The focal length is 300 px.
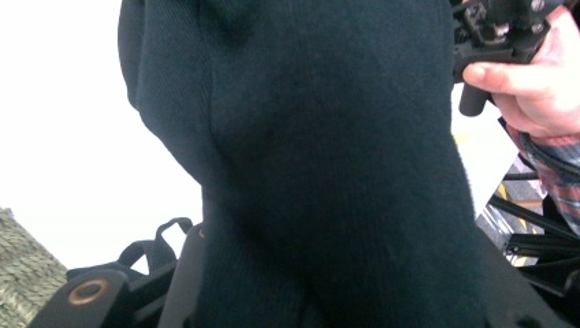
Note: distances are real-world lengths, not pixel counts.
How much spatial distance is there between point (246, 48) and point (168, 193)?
0.245 m

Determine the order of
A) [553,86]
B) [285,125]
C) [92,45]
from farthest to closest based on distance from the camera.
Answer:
1. [92,45]
2. [553,86]
3. [285,125]

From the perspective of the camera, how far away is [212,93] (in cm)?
6.2

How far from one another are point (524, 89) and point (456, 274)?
0.794 feet

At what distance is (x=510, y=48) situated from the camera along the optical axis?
0.227 meters

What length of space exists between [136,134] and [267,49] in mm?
256

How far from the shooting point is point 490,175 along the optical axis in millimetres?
442

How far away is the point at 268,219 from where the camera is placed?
62 millimetres

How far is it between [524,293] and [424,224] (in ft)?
0.100

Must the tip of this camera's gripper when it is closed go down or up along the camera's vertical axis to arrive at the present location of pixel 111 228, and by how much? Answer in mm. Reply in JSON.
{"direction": "down", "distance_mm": 48}

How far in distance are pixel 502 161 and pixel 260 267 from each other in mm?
517

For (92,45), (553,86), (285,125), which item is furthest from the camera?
(92,45)

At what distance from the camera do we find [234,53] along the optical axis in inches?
2.36

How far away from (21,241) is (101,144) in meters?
0.092

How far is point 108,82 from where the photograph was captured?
27.1 centimetres

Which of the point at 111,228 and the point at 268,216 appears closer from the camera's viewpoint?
the point at 268,216

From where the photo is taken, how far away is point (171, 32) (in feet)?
0.206

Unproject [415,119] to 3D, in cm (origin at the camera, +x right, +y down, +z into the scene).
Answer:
(2.3, -0.8, 5.5)

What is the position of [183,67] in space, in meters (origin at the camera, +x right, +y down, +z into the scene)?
(-0.023, -0.021, 0.063)

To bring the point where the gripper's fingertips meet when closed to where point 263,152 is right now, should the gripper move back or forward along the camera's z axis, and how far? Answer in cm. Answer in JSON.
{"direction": "back", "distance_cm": 5.5}

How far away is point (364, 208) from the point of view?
0.174 ft

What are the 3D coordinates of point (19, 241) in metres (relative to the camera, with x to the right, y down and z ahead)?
(-0.194, 0.055, 0.212)

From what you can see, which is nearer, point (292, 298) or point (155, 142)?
point (292, 298)

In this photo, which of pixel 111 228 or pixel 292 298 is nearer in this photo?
pixel 292 298

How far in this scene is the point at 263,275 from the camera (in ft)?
0.204

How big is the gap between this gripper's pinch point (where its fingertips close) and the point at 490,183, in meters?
0.435

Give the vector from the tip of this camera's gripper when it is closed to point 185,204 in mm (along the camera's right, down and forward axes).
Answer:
(-108, 30, 165)
